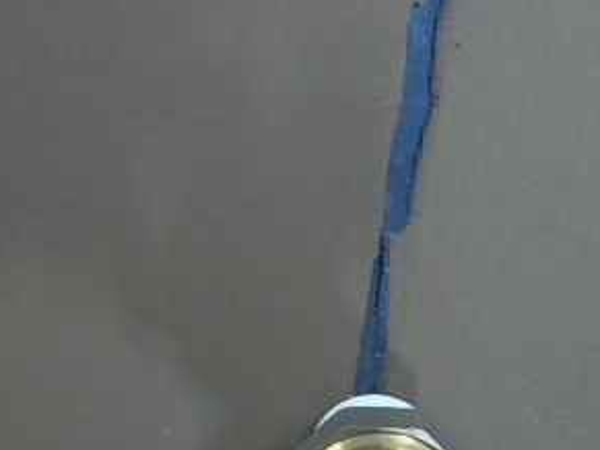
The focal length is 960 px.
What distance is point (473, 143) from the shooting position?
0.236m

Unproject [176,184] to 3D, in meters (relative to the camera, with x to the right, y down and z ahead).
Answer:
(-0.031, -0.010, 0.239)

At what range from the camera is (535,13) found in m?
0.233

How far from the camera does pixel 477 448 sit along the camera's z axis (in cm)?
24.3

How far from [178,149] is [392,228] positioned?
5.7 centimetres

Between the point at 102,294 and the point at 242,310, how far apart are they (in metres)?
0.035

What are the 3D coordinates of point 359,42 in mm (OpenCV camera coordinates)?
(15, -45, 235)

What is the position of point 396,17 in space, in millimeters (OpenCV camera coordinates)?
(24, -51, 234)

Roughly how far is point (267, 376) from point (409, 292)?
4.1 centimetres

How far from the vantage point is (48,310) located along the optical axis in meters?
0.242

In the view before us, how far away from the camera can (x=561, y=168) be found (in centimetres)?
23.6

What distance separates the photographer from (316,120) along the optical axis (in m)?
0.237

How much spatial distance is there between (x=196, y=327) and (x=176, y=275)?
1.4cm

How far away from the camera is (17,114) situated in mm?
238

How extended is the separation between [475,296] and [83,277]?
0.320ft

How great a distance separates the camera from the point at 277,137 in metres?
0.237

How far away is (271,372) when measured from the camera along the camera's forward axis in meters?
0.242

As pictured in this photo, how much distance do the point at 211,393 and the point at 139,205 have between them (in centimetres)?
5.0
